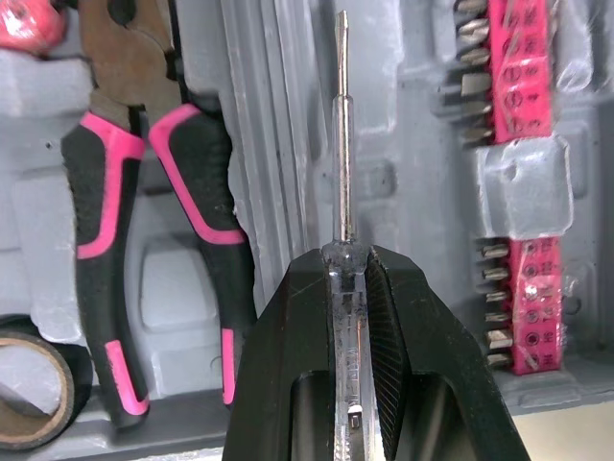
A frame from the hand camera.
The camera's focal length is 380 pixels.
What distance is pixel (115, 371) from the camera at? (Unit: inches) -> Pixel (115, 371) sits about 4.8 inches away.
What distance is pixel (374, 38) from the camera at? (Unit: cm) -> About 11.4 centimetres.
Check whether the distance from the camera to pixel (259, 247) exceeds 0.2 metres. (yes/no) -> no
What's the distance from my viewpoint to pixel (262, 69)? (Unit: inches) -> 4.6 inches.
